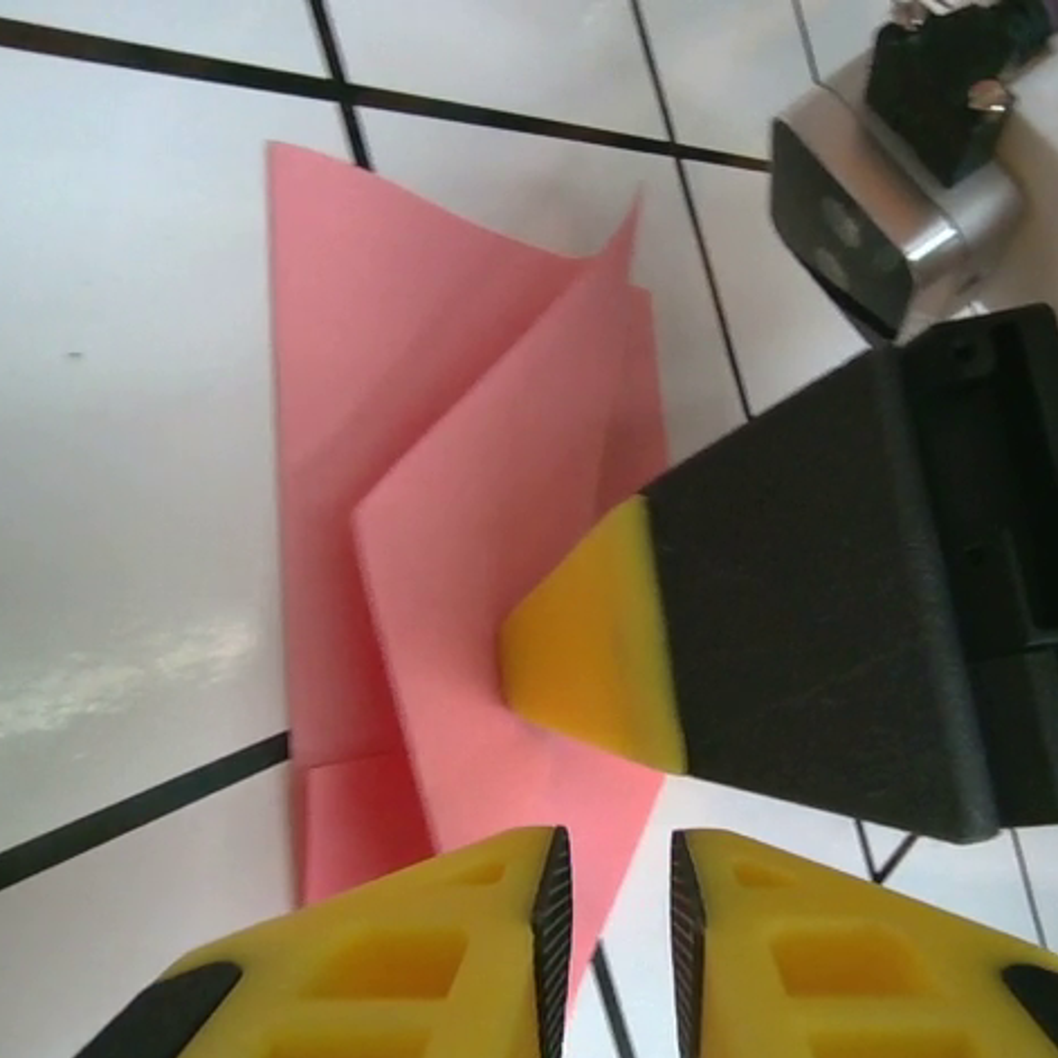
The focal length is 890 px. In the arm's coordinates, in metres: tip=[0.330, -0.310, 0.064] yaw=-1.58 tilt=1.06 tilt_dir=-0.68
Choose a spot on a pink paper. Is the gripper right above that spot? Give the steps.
Pink paper: pixel (495, 493)
Where the gripper would land: (342, 851)
Error right in the picture ≈ 0.023 m
Error up in the picture ≈ 0.060 m
Picture right, in the arm's axes = (cos(yaw), sin(yaw)) = (cos(-1.58), sin(-1.58)) = (-0.009, -1.000)
Picture up, in the arm's axes = (-sin(yaw), cos(yaw)) = (1.000, -0.009)
Move = error right × picture right + error up × picture up = 0.023 × (-0.009, -1.000) + 0.060 × (1.000, -0.009) = (0.060, -0.024) m
New position = tip + move = (0.330, -0.310) + (0.060, -0.024) = (0.390, -0.334) m
Distance to move = √(0.060² + (-0.024)²) = 0.065 m
Lined up (within 0.02 m)? 0.065 ≥ 0.02, so no
